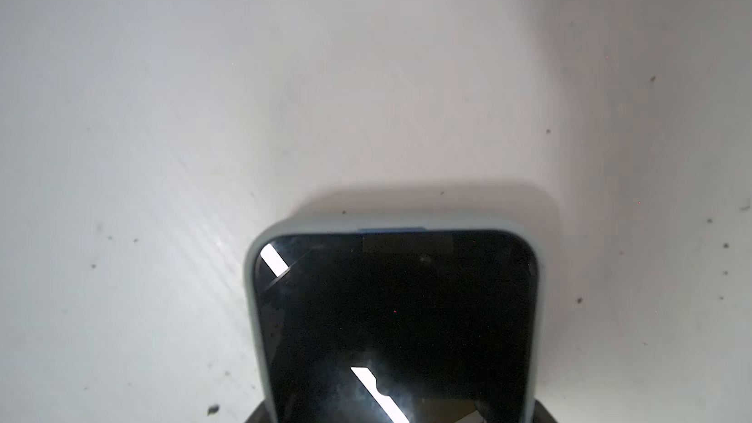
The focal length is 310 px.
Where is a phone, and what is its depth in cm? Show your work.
Position in the image: (395, 309)
Edge pixels: (259, 367), (531, 367)
Size in the image = 531 - 259 = 272 px
True size ≈ 7.3 cm
Depth = focal length * true size / size in the image = 310 * 7.3 / 272 = 8.3 cm
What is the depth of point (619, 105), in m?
0.08
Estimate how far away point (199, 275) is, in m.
0.09
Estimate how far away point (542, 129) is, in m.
0.08
